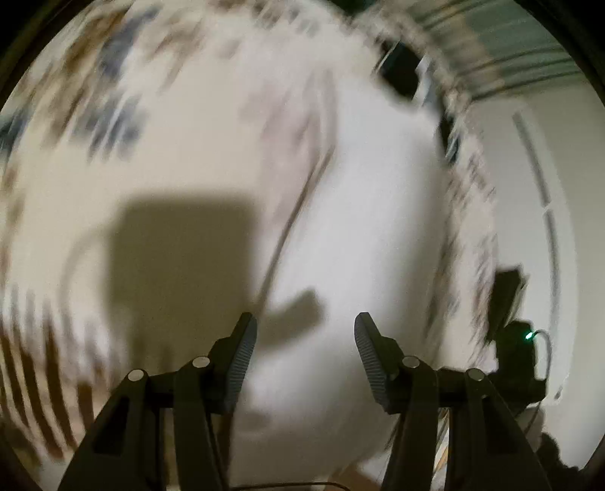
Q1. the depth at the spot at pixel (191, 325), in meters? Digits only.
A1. 0.135

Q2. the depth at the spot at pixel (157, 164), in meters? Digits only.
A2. 0.126

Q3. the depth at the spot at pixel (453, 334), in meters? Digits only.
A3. 0.362

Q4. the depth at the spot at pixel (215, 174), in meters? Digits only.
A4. 0.149

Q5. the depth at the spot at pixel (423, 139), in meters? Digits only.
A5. 0.353

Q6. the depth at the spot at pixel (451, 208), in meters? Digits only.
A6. 0.387

